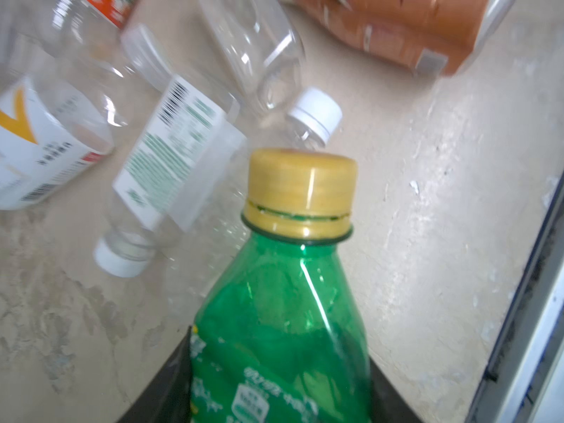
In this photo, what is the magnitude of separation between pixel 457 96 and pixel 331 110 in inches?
3.73

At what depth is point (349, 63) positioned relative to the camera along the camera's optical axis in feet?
0.591

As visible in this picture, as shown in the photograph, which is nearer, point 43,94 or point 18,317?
point 43,94

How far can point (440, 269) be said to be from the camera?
180 millimetres

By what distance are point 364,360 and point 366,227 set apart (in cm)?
12.4

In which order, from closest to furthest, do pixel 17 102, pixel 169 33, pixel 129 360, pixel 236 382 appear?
pixel 236 382, pixel 17 102, pixel 169 33, pixel 129 360

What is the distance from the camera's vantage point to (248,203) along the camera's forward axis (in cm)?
7.3

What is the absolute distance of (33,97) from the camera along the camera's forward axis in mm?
148

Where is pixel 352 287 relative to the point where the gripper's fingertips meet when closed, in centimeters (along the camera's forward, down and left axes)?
(9.4, 0.7, -6.1)

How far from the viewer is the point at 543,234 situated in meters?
0.173

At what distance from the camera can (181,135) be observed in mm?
159

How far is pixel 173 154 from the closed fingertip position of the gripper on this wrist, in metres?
0.128

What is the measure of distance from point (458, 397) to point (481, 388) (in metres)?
0.018

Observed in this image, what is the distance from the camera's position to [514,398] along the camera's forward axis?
0.181 metres

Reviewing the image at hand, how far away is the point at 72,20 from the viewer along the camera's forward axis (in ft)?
0.544

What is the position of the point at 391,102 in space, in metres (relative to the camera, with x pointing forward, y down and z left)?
(0.178, -0.076, -0.080)

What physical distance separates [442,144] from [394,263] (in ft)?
0.286

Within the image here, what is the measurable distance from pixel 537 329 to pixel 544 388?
3.7 cm

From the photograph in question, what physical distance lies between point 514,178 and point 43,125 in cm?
32.6

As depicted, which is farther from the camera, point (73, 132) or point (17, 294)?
point (17, 294)

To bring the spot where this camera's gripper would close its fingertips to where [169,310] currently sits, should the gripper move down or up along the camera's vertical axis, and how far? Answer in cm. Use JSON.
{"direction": "down", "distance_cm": 3.7}

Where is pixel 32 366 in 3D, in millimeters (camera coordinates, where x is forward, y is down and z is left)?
(241, 155, 267)

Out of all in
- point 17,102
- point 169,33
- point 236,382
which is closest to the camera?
point 236,382

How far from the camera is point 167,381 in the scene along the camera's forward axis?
2.36 inches

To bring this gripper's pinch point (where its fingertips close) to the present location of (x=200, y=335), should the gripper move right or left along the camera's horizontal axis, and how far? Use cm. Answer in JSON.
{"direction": "left", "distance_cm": 1.8}

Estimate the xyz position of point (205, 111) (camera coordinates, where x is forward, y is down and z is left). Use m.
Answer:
(0.155, -0.063, 0.052)

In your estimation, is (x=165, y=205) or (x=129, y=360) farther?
(x=129, y=360)
